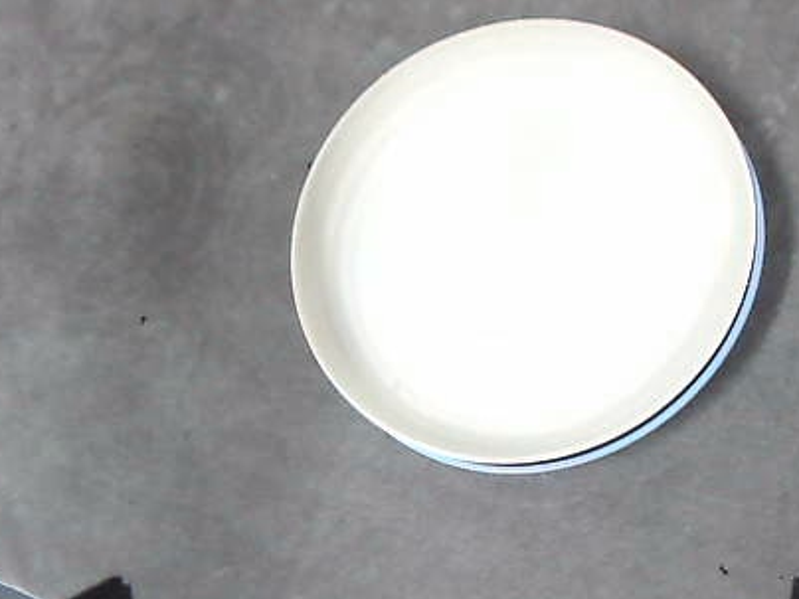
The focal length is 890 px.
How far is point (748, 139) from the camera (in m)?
0.395
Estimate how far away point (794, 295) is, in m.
0.371
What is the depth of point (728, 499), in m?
0.358
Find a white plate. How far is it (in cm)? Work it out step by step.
Position in the image: (527, 236)
Endpoints: (360, 413), (696, 78)
Apparent size = √((696 − 360)² + (413 − 78)²) = 474 px
Physical size ≈ 20.5 cm
Depth = focal length × physical size ÷ apparent size = 890 × 20.5 ÷ 474 = 38.5 cm
